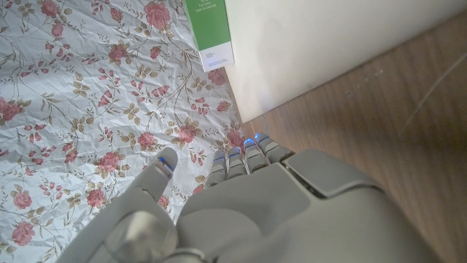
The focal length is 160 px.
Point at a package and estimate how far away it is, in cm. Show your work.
Position in the image: (206, 14)
Opposite edges: (193, 36), (228, 30)
Span in pixels = sqrt((228 - 193)^2 + (36 - 30)^2) = 36 px
Physical span: about 6.1 cm
Distance from the camera = focal length * physical span / span in pixels = 160 * 6.1 / 36 = 27.1 cm
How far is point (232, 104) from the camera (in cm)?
56.2
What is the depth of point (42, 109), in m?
0.459
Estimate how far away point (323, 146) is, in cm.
14.9
